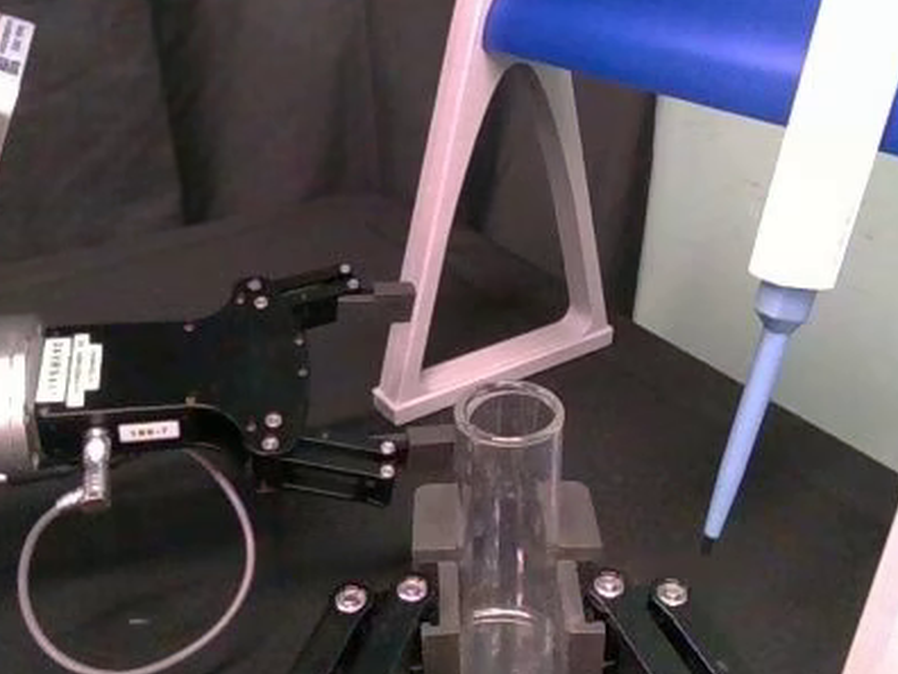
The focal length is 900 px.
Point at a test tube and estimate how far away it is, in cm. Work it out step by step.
Position in the image: (511, 420)
Opposite edges: (464, 538), (554, 537)
Size in pixels = sqrt((554 - 464)^2 + (538 - 537)^2) = 90 px
True size: about 1.4 cm
Distance = focal length * true size / size in pixels = 900 * 1.4 / 90 = 14.0 cm
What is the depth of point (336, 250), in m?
0.739
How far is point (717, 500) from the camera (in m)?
0.320
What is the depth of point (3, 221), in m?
0.714
